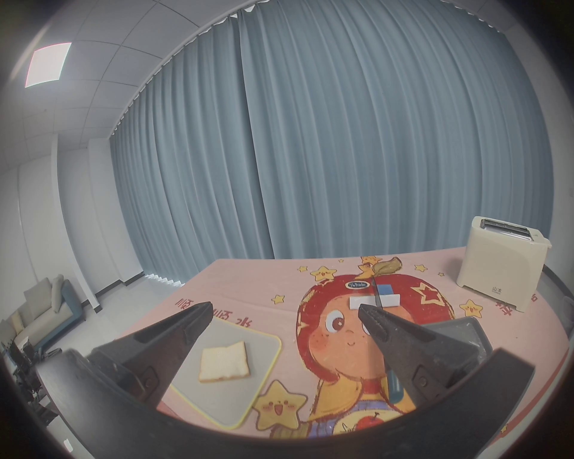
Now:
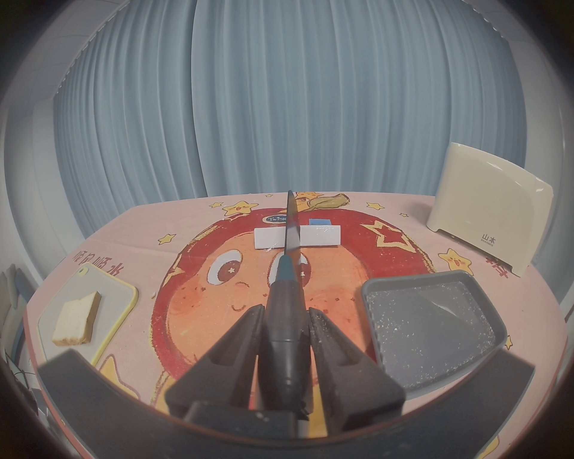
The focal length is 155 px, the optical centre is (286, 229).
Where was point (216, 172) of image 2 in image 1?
[279, 226]
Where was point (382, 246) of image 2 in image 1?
[424, 303]
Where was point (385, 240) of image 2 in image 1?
[426, 299]
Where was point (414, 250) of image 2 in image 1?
[444, 304]
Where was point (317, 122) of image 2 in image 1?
[365, 181]
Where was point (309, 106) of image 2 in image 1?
[358, 168]
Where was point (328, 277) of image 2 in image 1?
hidden
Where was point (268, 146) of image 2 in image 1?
[325, 205]
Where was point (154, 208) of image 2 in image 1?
[244, 265]
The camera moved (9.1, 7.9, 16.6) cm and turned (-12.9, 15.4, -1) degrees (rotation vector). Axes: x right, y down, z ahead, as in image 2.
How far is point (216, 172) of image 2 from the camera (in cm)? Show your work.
In image 1: (279, 226)
Lens distortion: too large to triangulate
Estimated depth ≈ 87.2 cm
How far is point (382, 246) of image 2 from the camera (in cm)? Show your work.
In image 1: (424, 303)
Lens distortion: too large to triangulate
Estimated depth ≈ 19.8 cm
